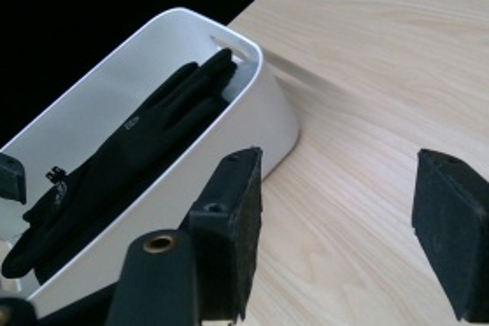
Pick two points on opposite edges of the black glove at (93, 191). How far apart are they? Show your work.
Actual size: about 22.1 cm
Opposite edges: (5, 275), (230, 62)
Apparent size = sqrt((230 - 5)^2 + (275 - 62)^2) = 310 px
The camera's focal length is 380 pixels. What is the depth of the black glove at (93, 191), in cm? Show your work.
Distance from the camera = focal length * actual size / apparent size = 380 * 22.1 / 310 = 27.1 cm
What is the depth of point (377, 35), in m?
0.394
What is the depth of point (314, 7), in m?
0.468
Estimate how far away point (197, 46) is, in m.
0.417
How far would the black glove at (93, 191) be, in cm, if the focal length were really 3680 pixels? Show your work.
Distance from the camera = focal length * actual size / apparent size = 3680 * 22.1 / 310 = 262.3 cm
